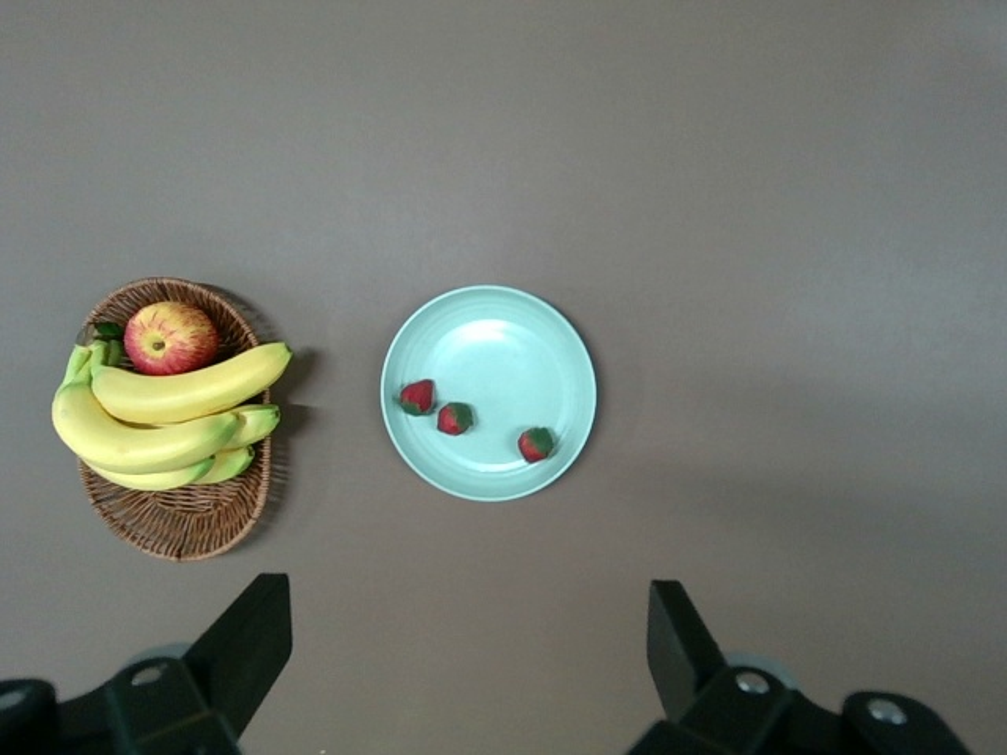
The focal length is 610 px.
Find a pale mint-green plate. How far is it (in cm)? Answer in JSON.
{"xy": [497, 353], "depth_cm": 57.6}
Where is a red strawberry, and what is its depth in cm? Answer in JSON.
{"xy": [537, 444], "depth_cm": 55.4}
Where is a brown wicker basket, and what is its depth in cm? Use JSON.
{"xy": [191, 522], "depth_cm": 62.9}
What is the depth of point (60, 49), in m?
0.598
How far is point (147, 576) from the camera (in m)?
0.658
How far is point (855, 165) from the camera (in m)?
0.524
